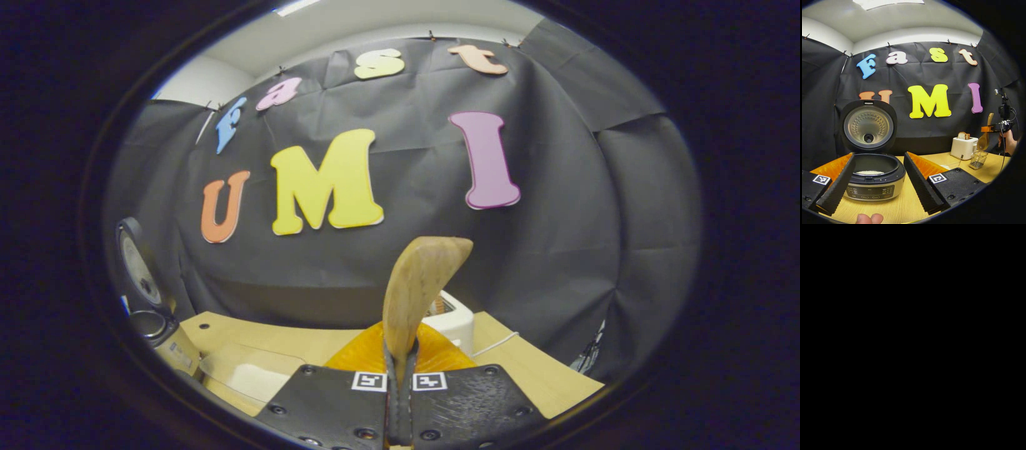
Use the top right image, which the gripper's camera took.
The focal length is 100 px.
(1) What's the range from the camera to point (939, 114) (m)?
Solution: 0.76 meters.
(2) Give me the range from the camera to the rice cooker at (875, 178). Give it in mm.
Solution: 163 millimeters.
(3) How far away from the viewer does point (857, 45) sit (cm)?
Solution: 143 centimeters.
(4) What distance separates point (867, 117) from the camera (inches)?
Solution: 13 inches.
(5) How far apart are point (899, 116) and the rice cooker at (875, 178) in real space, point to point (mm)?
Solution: 623 millimeters.
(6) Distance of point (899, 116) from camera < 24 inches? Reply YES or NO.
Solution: NO.
